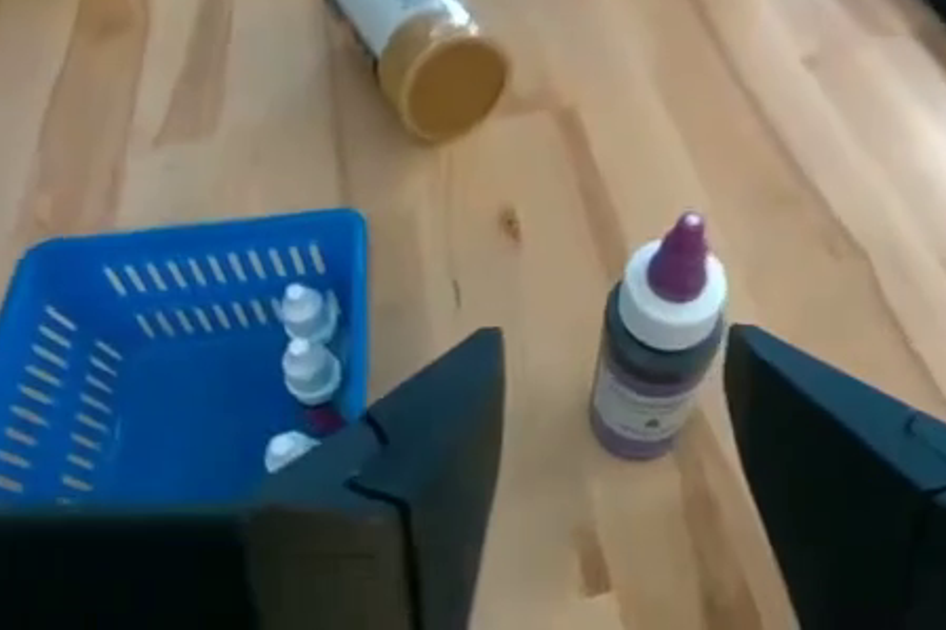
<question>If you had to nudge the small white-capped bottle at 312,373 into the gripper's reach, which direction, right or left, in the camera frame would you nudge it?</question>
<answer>right</answer>
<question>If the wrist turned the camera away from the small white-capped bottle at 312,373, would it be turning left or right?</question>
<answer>right</answer>
